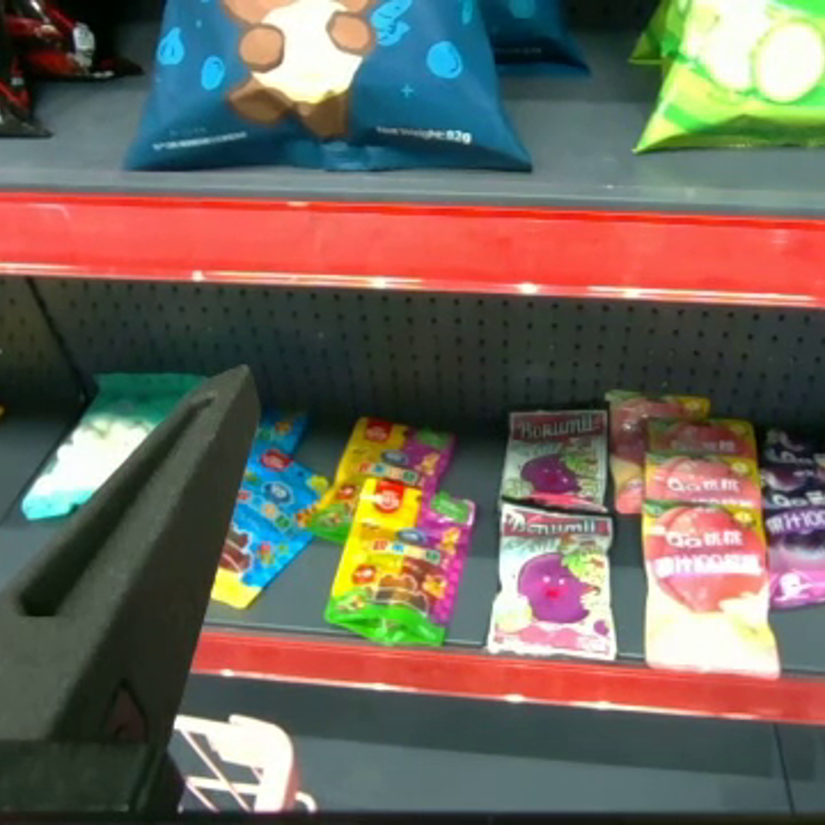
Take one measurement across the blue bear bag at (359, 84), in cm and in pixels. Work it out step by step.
Actual size ≈ 17.1 cm
Opposite edges: (154, 84), (496, 84)
Size in pixels = 496 - 154 = 342 px
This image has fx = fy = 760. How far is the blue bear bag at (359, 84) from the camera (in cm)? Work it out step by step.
Distance = focal length × actual size / size in pixels = 760 × 17.1 / 342 = 38.0 cm
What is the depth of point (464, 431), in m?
0.863
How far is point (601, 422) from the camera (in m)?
0.832
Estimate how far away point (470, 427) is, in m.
0.871
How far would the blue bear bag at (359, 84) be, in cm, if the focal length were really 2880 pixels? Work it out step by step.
Distance = focal length × actual size / size in pixels = 2880 × 17.1 / 342 = 144.0 cm
